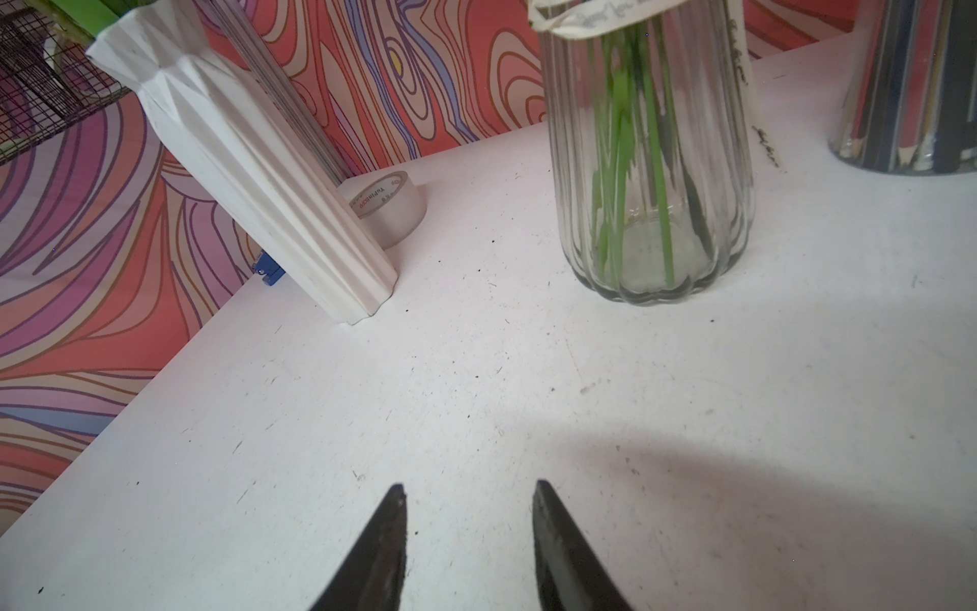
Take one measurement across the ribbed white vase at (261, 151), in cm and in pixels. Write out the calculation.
Real span ≈ 7.8 cm
Edges: (211, 195), (290, 127)
Span in the image = √((290 - 211)² + (195 - 127)²) = 104 px
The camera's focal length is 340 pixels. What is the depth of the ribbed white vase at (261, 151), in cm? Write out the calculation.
Distance = focal length × real span / span in the image = 340 × 7.8 / 104 = 25.5 cm
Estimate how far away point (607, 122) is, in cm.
15.3
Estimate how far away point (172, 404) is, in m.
0.417
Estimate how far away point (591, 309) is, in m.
0.225
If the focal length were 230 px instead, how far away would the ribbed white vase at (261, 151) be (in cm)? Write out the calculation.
Distance = focal length × real span / span in the image = 230 × 7.8 / 104 = 17.2 cm
